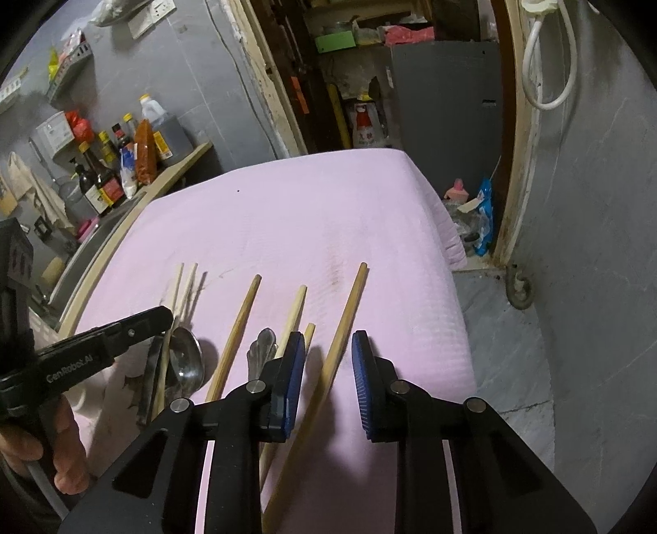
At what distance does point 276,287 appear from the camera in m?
0.180

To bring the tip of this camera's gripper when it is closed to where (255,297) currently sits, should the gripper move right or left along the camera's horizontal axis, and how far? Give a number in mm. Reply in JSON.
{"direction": "left", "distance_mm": 52}

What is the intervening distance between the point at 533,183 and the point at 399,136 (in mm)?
644

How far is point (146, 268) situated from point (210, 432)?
0.276 m

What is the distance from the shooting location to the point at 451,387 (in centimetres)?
10.6

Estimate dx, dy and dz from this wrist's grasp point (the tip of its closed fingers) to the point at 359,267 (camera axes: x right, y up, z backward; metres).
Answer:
(0.021, 0.041, -0.038)

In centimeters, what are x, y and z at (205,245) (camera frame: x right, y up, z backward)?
(-12.6, 3.0, -24.1)

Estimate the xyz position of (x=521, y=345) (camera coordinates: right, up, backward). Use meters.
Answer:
(0.712, -0.260, -0.688)

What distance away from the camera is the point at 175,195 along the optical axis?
0.368 metres

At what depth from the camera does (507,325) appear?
2.487 feet

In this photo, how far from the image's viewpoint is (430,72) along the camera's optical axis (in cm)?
65.3

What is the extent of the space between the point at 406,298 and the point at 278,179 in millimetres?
213

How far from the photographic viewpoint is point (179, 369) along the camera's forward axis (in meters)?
0.144

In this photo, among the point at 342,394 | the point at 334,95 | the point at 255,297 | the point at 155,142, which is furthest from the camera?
the point at 334,95

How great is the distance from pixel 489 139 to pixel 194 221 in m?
1.144

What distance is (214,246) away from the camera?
0.235 m

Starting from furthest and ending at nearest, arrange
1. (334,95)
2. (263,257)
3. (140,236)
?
(334,95) > (140,236) > (263,257)

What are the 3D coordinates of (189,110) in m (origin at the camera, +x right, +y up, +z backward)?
(-0.402, 0.483, -0.547)

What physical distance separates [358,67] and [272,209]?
1777 mm

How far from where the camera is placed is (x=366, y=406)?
75 mm

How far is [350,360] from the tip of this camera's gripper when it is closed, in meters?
0.016

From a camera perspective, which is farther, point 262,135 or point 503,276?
point 503,276

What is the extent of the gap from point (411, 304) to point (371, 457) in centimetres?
8.8

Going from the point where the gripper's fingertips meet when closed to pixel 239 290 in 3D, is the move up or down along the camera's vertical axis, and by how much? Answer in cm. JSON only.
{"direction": "up", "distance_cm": 2.4}

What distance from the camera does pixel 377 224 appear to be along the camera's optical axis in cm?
19.4

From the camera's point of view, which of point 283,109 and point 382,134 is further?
point 382,134

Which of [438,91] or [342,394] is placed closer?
[342,394]
